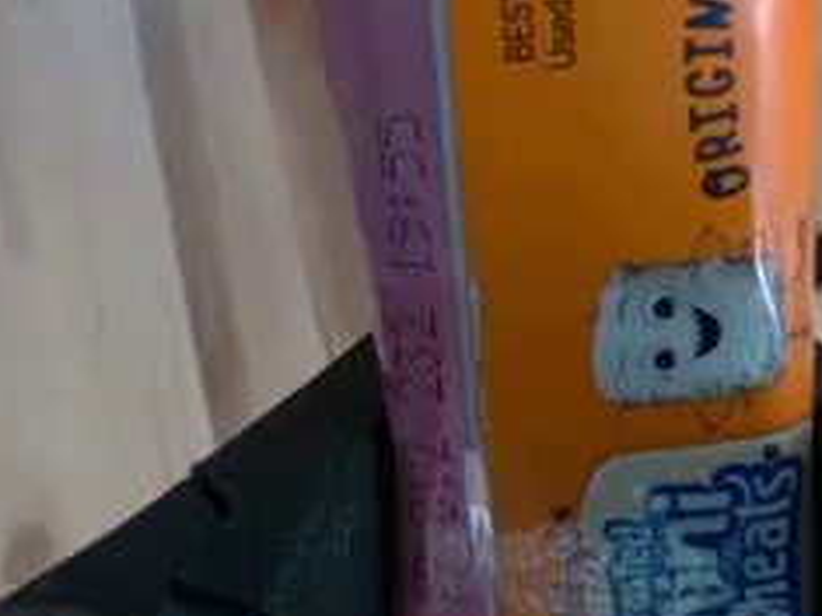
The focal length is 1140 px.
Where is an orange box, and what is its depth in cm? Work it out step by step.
Location: (578, 250)
Edges: (368, 265), (814, 223)
Size in pixels = √((814 - 368)² + (265 - 223)²) = 448 px
Physical size ≈ 3.2 cm
Depth = focal length × physical size / size in pixels = 1140 × 3.2 / 448 = 8.1 cm
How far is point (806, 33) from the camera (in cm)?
8.1
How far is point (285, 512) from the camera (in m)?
0.070
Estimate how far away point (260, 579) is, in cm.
6.2
